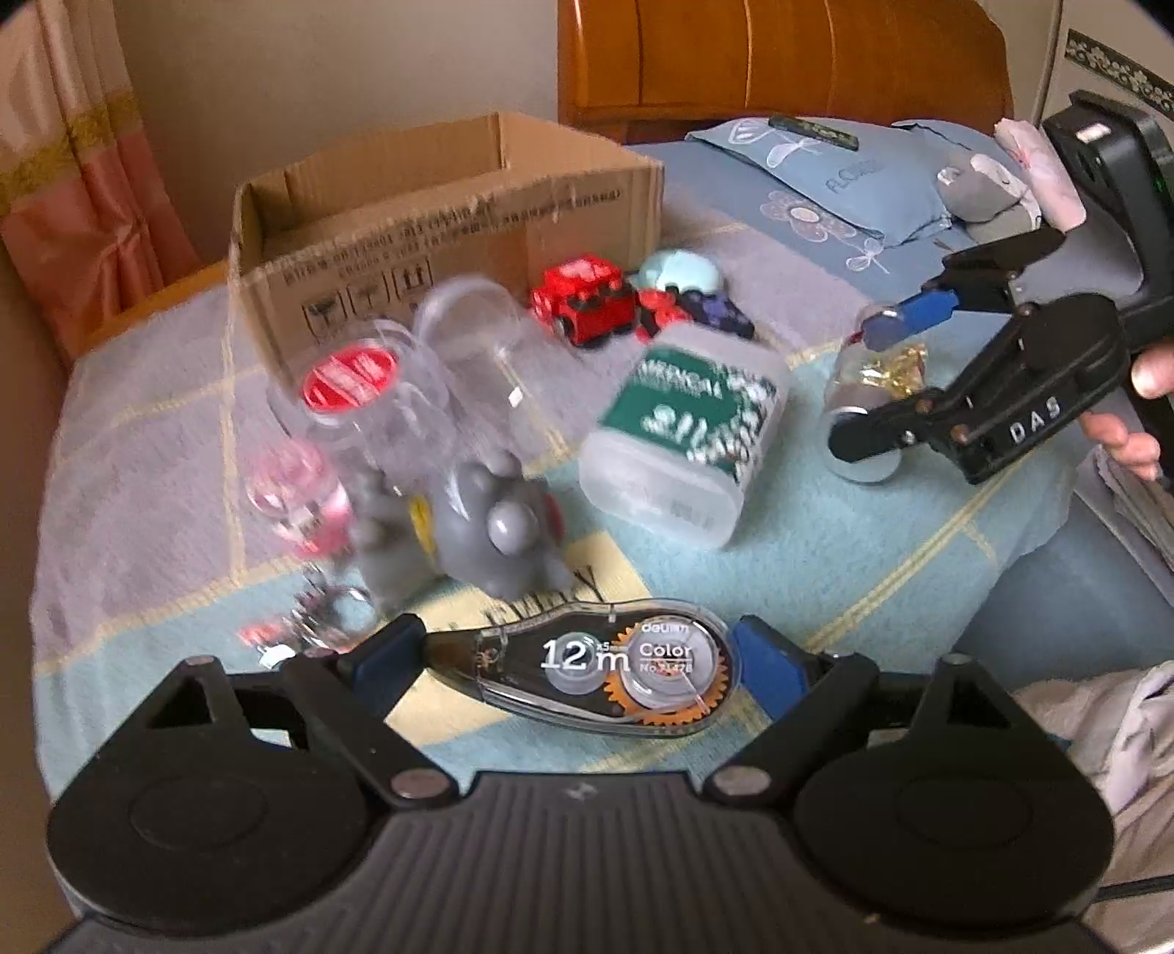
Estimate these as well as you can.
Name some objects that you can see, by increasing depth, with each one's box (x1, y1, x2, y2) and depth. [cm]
- gray elephant toy: [349, 451, 575, 615]; 17.1 cm
- pink plastic bottle: [247, 438, 351, 560]; 17.2 cm
- white plastic container: [579, 322, 790, 548]; 18.7 cm
- clear plastic jar: [269, 319, 456, 492]; 20.9 cm
- cardboard box: [229, 113, 663, 379]; 25.8 cm
- clear plastic jar: [414, 274, 562, 461]; 26.0 cm
- red toy car: [531, 255, 636, 347]; 27.2 cm
- blue pillow: [689, 118, 951, 247]; 64.9 cm
- blue pillow: [893, 119, 1023, 178]; 88.8 cm

